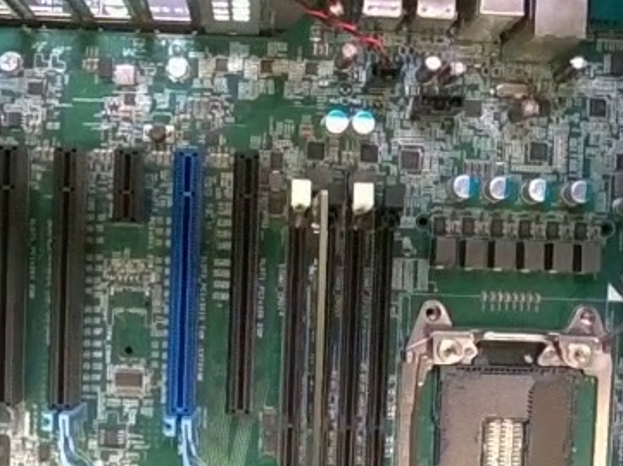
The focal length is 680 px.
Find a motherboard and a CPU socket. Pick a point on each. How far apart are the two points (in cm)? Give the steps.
Motherboard: at (123, 361), depth: about 24.1 cm
CPU socket: at (509, 432), depth: about 24.2 cm
Offset across the image: about 14.0 cm
Depth offset = 24.2 - 24.1 = 0.1 cm
Total distance = sqrt(offset across the image^2 + depth offset^2) = sqrt(14.0^2 + 0.1^2) = 14.0 cm
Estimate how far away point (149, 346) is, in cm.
24.1
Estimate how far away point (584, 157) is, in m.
0.24
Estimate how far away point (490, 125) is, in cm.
24.1
